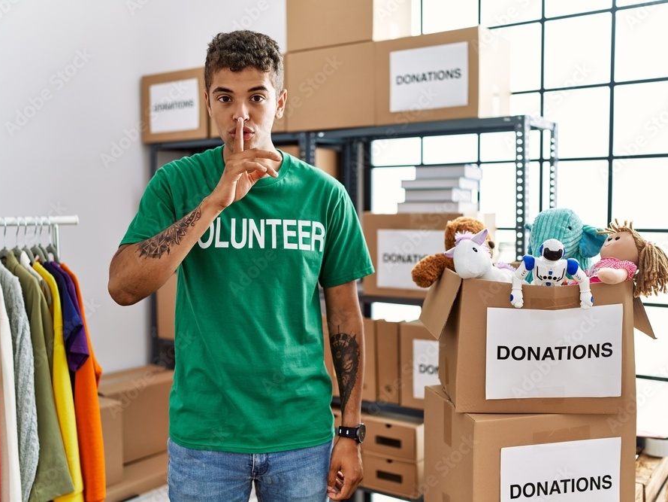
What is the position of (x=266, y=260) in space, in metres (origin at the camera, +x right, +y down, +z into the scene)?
(-0.13, 0.02, 1.25)

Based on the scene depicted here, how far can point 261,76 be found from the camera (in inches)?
49.7

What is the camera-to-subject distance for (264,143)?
130 centimetres

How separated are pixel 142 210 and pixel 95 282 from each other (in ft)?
6.10

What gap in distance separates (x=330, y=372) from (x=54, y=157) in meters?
1.49

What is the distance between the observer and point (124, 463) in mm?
2728

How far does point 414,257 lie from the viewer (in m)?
2.34

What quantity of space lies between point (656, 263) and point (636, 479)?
751mm

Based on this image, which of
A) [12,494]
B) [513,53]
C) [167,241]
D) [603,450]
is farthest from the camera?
[513,53]

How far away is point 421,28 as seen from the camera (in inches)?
120

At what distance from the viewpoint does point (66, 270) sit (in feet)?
6.18

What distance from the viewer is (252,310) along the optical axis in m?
1.23

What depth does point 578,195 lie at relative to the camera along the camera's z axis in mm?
2667

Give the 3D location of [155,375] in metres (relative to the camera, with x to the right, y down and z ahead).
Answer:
(-0.82, 0.57, 2.95)

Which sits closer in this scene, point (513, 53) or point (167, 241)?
point (167, 241)

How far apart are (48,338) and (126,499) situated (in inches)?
42.0

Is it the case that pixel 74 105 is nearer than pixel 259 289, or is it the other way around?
pixel 259 289

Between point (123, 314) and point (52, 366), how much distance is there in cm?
133

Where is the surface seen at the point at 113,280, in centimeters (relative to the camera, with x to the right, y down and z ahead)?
(-41, 6, 120)

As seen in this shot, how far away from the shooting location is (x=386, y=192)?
3081mm

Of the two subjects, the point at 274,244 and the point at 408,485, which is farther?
the point at 408,485

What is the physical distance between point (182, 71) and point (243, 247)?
198 cm

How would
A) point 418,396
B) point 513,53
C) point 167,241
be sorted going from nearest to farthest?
point 167,241 < point 418,396 < point 513,53
